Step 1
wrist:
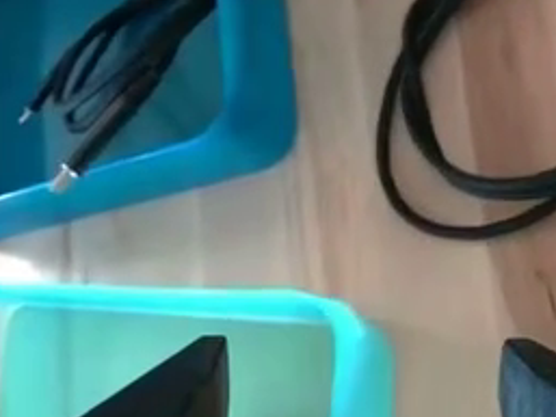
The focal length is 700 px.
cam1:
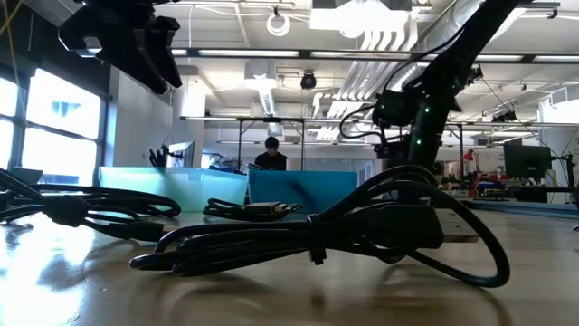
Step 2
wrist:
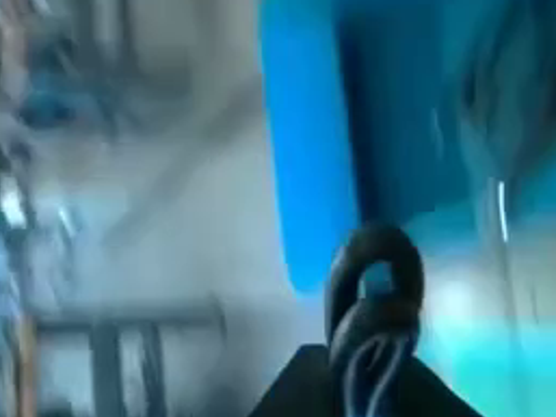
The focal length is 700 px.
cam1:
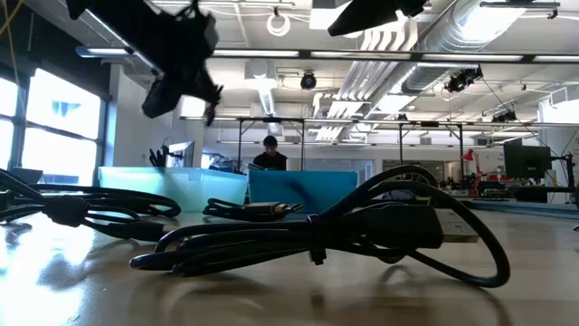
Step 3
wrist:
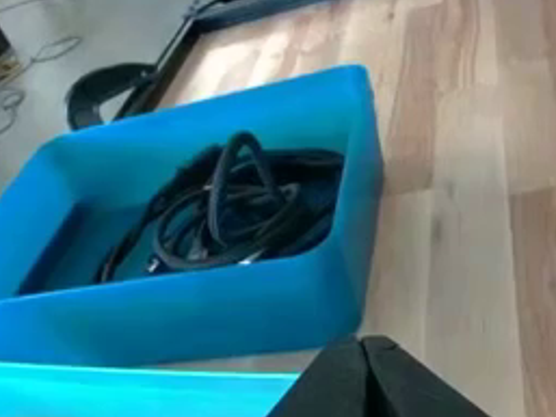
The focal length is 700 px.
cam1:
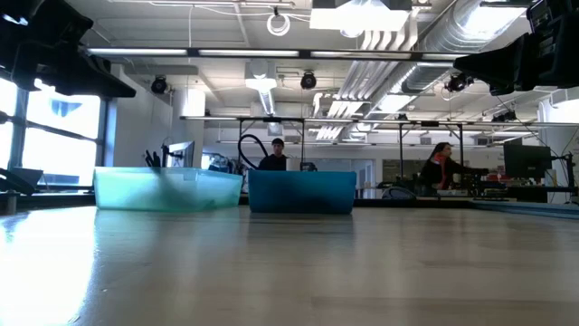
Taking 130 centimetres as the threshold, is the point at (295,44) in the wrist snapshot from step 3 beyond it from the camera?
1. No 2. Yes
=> 1.
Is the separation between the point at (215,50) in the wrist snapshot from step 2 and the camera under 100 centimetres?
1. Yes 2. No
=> 2.
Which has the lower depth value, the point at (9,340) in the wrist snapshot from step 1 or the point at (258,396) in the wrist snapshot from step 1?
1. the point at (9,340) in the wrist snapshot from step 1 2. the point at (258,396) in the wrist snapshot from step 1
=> 2.
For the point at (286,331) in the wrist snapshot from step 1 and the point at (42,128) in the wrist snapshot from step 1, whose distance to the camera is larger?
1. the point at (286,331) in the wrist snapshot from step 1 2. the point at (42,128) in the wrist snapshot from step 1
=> 2.
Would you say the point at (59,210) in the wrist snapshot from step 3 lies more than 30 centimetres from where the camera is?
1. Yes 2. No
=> 1.
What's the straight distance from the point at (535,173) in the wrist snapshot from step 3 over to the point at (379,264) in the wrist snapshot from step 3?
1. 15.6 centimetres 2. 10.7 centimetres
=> 2.
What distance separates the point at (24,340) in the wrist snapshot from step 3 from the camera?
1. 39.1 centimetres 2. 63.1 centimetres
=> 1.
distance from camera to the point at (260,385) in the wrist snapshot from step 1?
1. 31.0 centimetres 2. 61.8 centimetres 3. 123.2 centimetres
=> 1.
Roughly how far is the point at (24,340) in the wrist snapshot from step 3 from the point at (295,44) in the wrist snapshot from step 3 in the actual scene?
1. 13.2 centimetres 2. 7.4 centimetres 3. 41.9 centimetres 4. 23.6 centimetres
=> 3.
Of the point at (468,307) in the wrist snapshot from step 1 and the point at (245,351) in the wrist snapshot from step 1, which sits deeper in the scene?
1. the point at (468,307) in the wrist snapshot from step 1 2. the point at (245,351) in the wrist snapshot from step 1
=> 2.
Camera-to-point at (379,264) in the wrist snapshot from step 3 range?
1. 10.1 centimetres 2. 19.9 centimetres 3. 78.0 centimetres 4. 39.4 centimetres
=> 4.
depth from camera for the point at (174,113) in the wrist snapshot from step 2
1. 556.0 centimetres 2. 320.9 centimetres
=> 2.
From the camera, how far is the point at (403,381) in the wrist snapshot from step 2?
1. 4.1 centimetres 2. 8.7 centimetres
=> 2.
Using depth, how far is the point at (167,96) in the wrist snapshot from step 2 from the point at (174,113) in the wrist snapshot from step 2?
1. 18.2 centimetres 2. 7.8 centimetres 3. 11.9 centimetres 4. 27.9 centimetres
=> 3.
